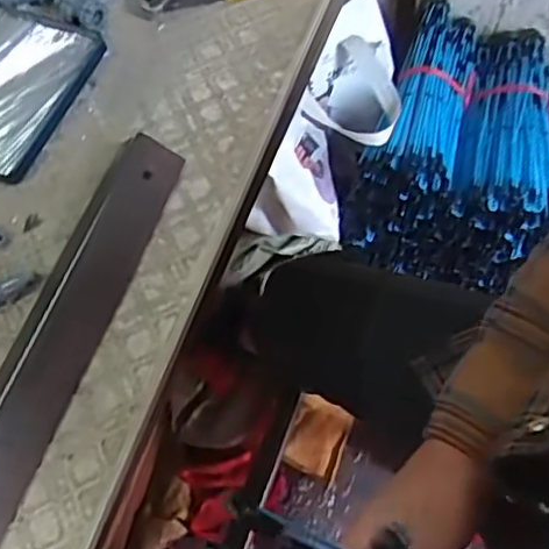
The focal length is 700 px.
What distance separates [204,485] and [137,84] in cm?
74.1

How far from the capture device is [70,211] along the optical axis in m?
0.448

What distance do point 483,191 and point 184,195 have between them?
48.6 cm

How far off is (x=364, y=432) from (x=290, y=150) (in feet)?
1.373

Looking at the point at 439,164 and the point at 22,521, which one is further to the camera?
the point at 439,164

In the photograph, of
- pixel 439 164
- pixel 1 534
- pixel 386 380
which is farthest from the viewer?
pixel 386 380

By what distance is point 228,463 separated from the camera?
106.5cm

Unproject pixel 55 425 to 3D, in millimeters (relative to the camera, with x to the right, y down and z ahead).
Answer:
(-121, 83, 395)

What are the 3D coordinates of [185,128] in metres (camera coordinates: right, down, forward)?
(-0.060, -0.098, 0.466)

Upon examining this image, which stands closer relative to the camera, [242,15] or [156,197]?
[156,197]

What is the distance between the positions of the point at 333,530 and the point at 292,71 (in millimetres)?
786

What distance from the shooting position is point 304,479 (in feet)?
3.567

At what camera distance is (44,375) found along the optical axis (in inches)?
15.68

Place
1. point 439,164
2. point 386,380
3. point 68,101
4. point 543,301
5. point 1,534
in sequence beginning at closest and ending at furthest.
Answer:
point 1,534, point 543,301, point 68,101, point 439,164, point 386,380

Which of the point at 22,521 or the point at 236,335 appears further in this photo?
the point at 236,335

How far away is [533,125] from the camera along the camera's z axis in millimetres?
861

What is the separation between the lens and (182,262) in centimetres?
42.7

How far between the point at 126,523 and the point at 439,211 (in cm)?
64.1

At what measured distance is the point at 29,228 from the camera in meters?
0.448

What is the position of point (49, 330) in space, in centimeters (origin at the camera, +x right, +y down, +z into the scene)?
(-12.9, 3.2, 40.6)

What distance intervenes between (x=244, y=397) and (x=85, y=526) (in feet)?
2.180

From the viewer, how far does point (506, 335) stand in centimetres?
41.3

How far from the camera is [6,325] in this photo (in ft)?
1.385
